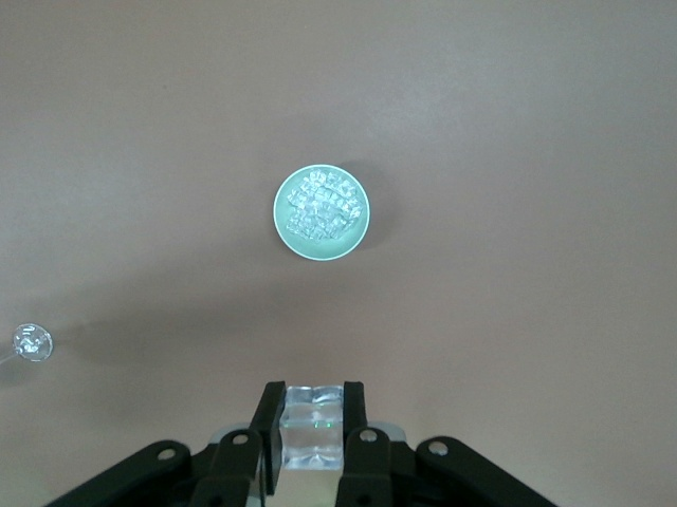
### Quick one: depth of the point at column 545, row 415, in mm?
About 678 mm

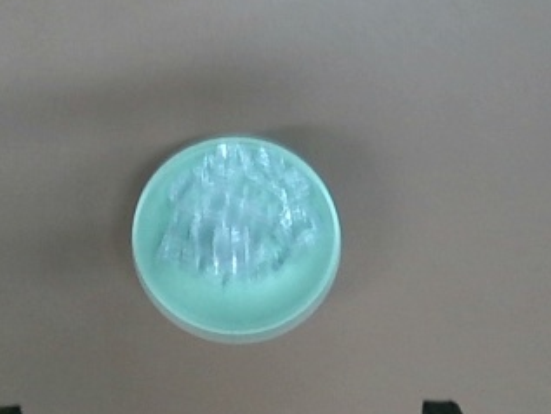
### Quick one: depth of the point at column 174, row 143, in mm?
About 472 mm

